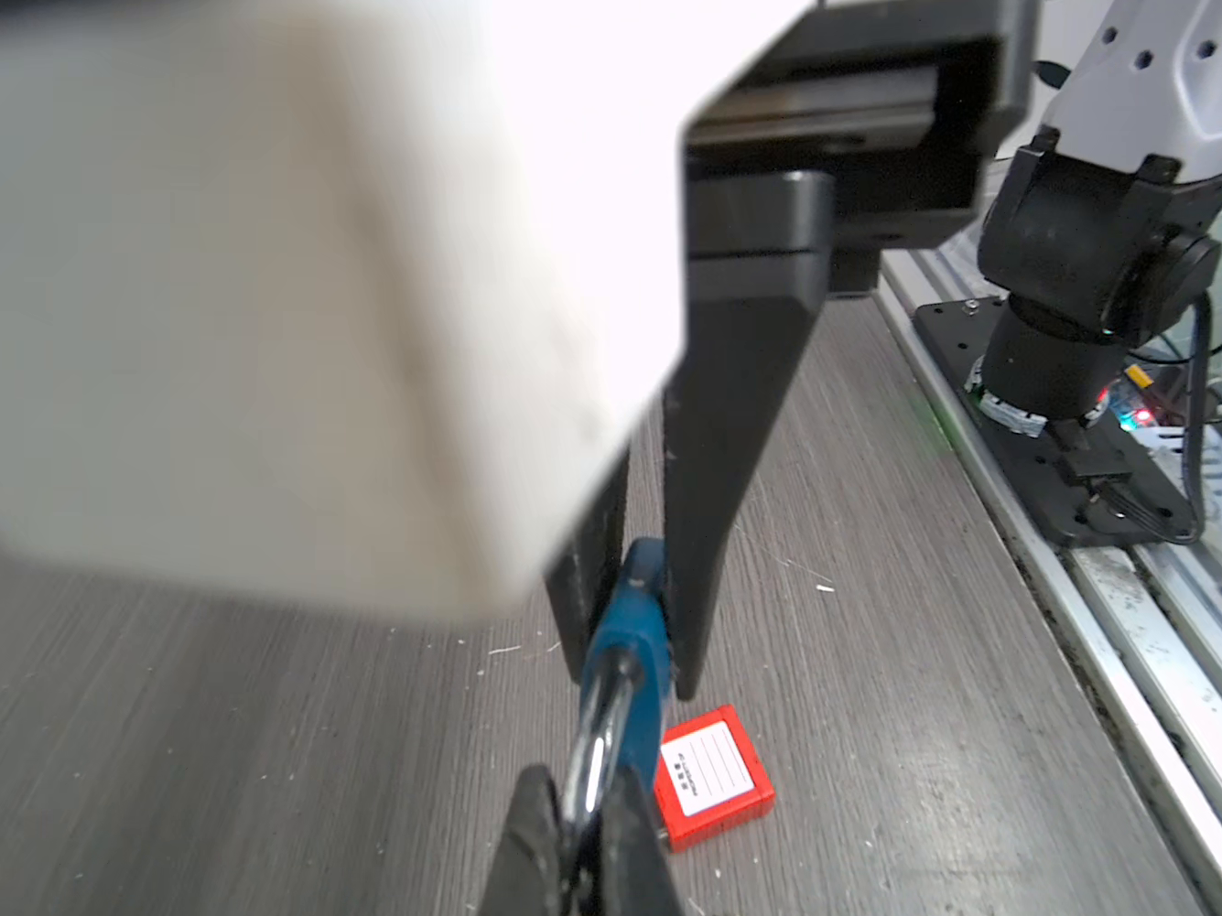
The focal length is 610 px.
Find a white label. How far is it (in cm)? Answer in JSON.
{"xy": [707, 767], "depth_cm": 25.4}
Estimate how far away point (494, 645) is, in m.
0.327
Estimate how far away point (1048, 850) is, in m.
0.237
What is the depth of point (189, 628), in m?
0.363
